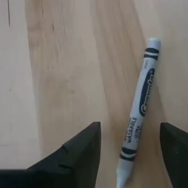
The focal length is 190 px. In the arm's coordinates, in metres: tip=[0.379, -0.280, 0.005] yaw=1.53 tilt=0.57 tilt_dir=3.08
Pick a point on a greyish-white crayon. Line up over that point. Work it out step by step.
Greyish-white crayon: at (138, 114)
Spot straight below the gripper: (131, 130)
Error right in the image ≈ 0.005 m
Error up in the image ≈ 0.008 m
Image right, in the arm's axes = (cos(yaw), sin(yaw)) = (cos(1.53), sin(1.53)) = (0.041, 0.999)
Image up, in the arm's axes = (-sin(yaw), cos(yaw)) = (-0.999, 0.041)
Move = error right · image right + error up · image up = 0.005 · (0.041, 0.999) + 0.008 · (-0.999, 0.041) = (-0.008, 0.005) m
New position = tip + move = (0.379, -0.280) + (-0.008, 0.005) = (0.371, -0.275) m
Length of the move = √((-0.008)² + 0.005²) = 0.009 m
Already lined up (within 0.02 m)? 0.009 < 0.02, so yes
